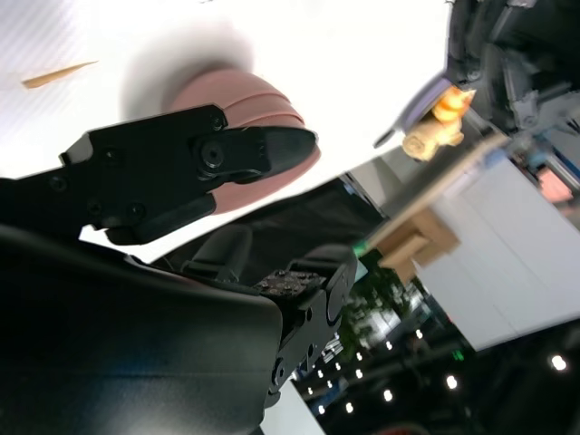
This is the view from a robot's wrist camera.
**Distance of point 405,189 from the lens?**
About 80.7 inches.

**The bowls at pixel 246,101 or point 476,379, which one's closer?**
The bowls at pixel 246,101.

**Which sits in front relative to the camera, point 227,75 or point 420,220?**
Point 227,75.

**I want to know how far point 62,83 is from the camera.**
About 8.8 inches.

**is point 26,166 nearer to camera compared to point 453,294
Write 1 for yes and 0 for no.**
1

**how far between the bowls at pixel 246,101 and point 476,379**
About 188.6 inches.

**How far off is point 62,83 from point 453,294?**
About 93.8 inches.

